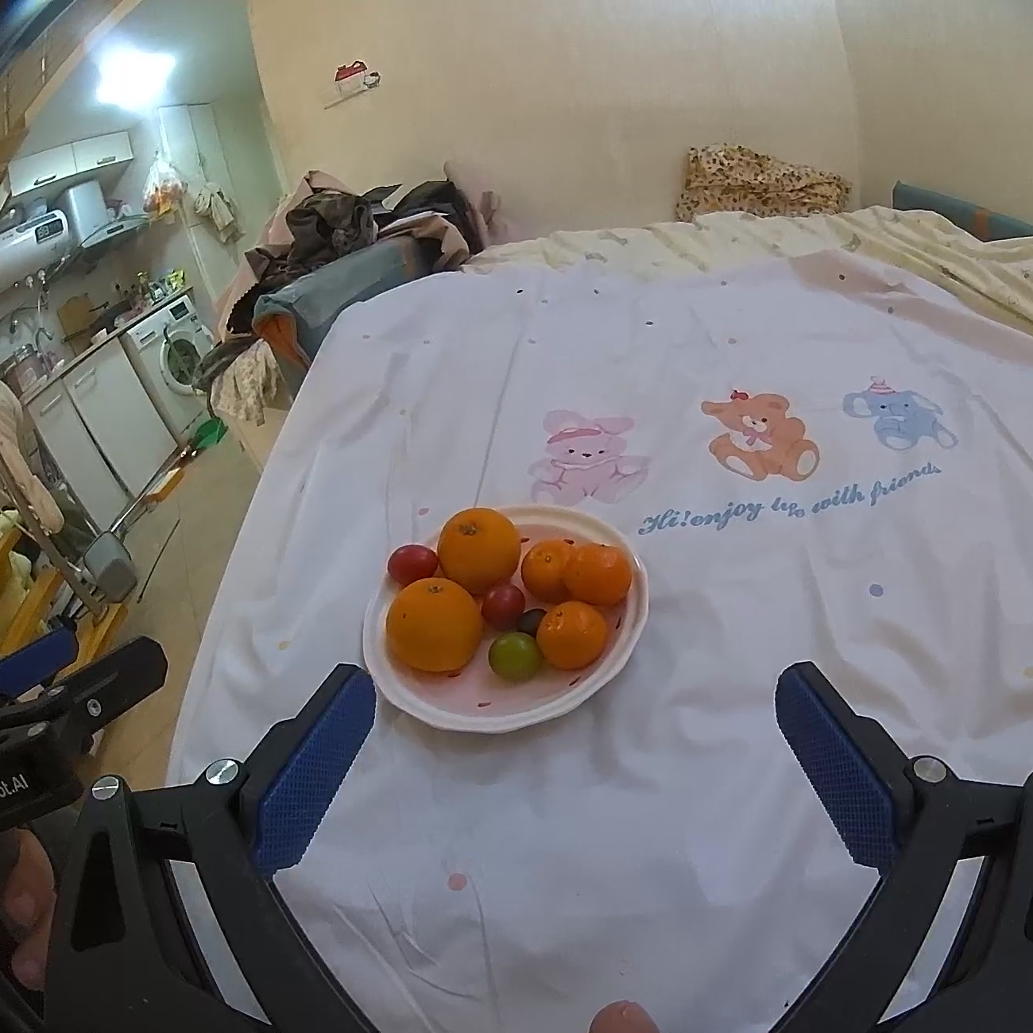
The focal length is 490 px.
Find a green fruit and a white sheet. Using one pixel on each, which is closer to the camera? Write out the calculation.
Green fruit: pixel (512, 654), depth: about 29.3 cm
White sheet: pixel (649, 848), depth: about 19.8 cm
Comparison: 19.8 < 29.3
Closer: white sheet
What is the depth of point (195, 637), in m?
1.049
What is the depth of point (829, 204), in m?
1.249
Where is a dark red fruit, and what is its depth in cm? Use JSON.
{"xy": [411, 564], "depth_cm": 34.2}
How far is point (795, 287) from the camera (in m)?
0.700
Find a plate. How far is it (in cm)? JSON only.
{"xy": [468, 701], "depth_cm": 28.9}
